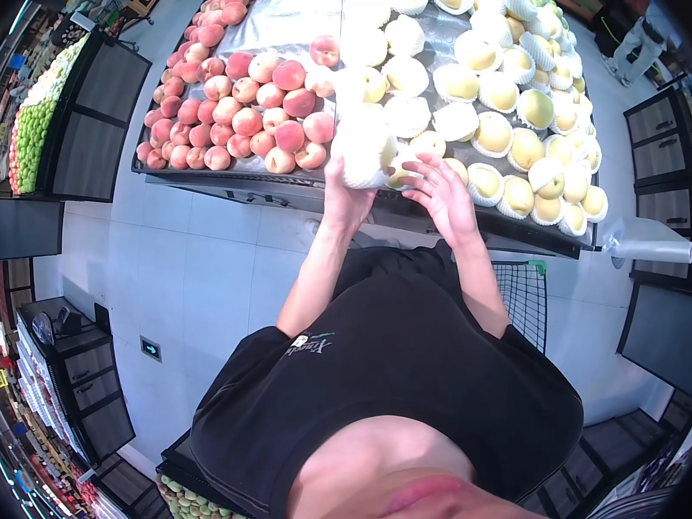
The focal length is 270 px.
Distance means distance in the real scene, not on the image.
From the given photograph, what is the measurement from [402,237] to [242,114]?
1.332 m

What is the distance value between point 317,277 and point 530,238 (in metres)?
0.688

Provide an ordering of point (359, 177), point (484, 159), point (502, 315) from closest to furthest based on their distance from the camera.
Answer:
point (359, 177), point (502, 315), point (484, 159)

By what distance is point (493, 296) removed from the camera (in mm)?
391

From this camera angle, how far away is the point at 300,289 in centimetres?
42.5

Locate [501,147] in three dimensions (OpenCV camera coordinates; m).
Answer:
(0.371, -0.264, 0.512)

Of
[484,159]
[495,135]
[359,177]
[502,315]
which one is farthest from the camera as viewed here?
[484,159]

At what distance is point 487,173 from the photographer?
1.786 feet

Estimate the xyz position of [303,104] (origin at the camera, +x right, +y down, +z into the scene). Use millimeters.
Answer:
(-96, -358, 536)

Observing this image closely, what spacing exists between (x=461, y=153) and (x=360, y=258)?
36.9 cm

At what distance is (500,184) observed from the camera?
546mm

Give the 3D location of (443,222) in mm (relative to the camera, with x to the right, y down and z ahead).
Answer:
(156, -58, 405)

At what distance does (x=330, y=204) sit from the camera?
36.5 cm

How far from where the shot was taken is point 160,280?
1863 millimetres

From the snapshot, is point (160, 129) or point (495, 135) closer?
point (495, 135)

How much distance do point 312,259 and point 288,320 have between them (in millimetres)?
115

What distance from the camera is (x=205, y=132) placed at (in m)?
0.612

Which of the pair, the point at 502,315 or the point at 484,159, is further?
the point at 484,159

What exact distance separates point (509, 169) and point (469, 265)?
0.387m

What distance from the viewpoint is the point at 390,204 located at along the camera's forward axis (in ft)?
4.839

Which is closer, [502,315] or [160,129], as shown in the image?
[502,315]

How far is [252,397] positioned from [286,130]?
20.56 inches

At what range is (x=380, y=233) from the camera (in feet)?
5.224
